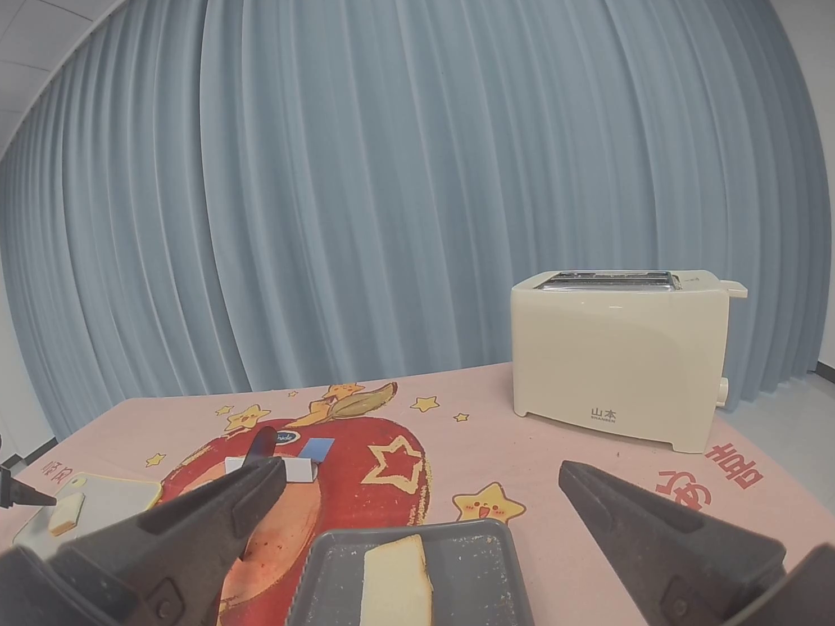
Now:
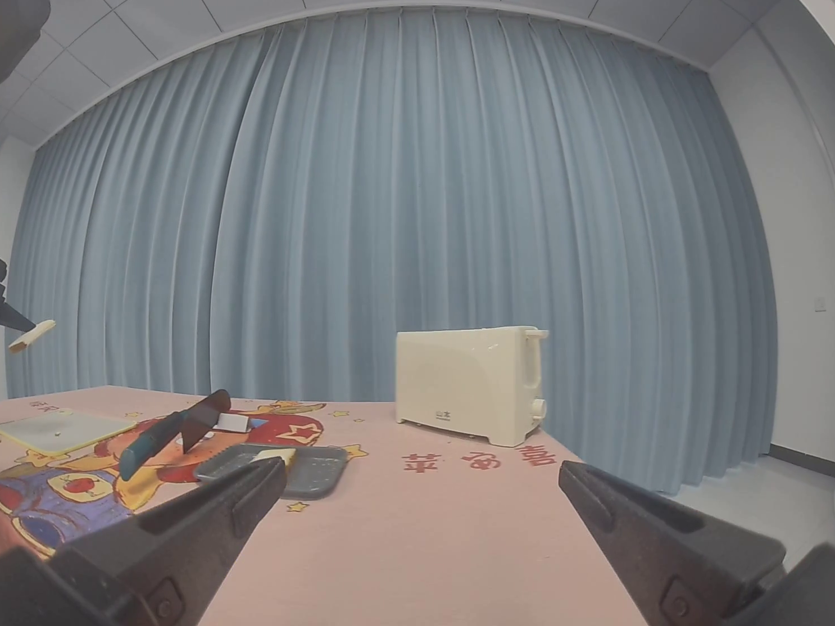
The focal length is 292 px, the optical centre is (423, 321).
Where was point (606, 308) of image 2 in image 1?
[678, 213]
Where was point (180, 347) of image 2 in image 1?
[195, 324]
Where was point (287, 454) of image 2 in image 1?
[414, 552]
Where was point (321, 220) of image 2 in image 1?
[325, 137]
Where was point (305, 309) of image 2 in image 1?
[328, 250]
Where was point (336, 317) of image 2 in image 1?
[368, 254]
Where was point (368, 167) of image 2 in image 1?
[373, 61]
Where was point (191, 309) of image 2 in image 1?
[196, 279]
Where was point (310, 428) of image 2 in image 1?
[402, 450]
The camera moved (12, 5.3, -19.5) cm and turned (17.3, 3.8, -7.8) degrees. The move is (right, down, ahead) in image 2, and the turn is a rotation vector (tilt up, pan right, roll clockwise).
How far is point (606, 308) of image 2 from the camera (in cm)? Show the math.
Same point in image 1: (678, 213)
Lens distortion: too large to triangulate
Depth by eye ≈ 116.0 cm
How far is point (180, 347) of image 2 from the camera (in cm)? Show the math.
Same point in image 1: (195, 324)
Lens distortion: too large to triangulate
Depth by eye ≈ 112.9 cm
